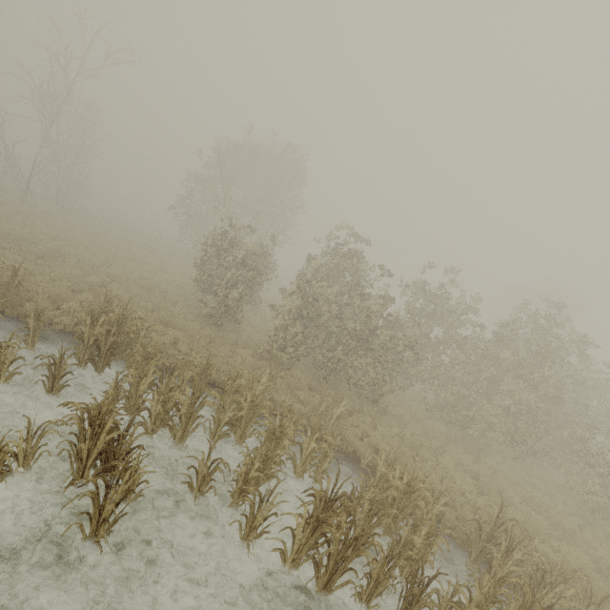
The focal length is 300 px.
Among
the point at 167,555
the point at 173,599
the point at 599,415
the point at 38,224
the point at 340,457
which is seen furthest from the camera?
the point at 38,224

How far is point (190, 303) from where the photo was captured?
16.1m

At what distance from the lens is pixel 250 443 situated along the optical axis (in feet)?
26.8

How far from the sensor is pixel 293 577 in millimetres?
5477

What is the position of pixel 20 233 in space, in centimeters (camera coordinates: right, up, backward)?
(-1426, 356, -1529)

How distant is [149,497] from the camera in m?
5.85

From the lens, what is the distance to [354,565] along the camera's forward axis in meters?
6.08

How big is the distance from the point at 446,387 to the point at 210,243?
533 inches

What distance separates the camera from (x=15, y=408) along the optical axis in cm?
648

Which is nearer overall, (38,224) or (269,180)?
(38,224)

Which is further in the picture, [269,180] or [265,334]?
[269,180]

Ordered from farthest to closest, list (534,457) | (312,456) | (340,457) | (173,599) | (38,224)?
(38,224) > (534,457) > (340,457) > (312,456) > (173,599)

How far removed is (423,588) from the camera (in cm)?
490

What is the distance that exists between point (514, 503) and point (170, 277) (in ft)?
64.2

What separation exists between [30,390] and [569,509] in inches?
666

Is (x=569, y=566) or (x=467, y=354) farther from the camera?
(x=467, y=354)

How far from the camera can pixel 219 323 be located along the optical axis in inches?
547

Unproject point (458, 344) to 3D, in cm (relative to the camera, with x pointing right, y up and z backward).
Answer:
(698, -179, -1384)

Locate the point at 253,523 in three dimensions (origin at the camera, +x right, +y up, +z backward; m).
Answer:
(-0.91, -3.83, -5.34)

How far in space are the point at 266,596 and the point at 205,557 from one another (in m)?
1.20

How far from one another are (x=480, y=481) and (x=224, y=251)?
14.4 metres
